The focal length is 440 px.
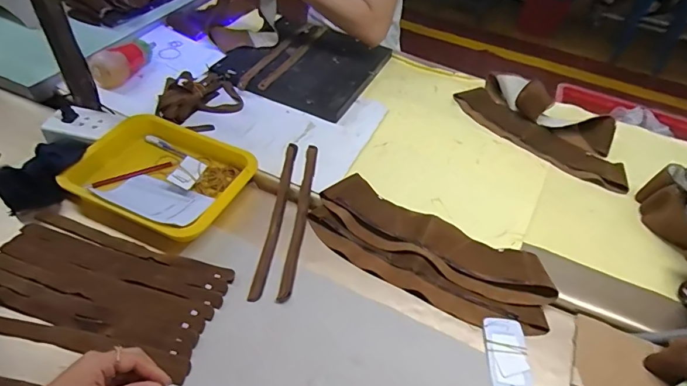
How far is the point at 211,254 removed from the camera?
619 millimetres

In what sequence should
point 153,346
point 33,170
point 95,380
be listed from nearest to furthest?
1. point 95,380
2. point 153,346
3. point 33,170

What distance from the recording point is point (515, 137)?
0.869m

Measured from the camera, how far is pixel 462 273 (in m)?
0.624

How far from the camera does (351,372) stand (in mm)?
524

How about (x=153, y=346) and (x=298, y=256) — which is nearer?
(x=153, y=346)

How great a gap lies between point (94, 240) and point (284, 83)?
1.501 ft

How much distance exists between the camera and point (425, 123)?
0.871 metres

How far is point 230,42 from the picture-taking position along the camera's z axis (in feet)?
3.118

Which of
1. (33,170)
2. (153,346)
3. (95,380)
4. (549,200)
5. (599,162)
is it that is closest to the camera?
(95,380)

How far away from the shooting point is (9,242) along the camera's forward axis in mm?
597

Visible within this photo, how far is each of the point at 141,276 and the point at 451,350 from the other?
416mm

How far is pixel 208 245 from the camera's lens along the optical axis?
630 mm

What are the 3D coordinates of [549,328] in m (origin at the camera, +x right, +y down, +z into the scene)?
(0.275, 0.182, 0.584)

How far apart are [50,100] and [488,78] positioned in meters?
0.866

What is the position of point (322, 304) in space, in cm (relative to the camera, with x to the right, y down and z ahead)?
(-2.7, 14.7, 57.4)

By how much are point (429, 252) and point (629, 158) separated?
1.624 ft

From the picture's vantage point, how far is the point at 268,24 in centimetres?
102.3

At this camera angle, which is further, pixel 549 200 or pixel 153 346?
pixel 549 200

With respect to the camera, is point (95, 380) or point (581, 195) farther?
point (581, 195)

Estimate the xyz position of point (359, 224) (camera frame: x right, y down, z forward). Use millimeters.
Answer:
(24, 48, 674)

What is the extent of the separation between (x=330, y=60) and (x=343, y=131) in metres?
0.205

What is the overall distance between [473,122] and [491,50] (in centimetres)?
204.5
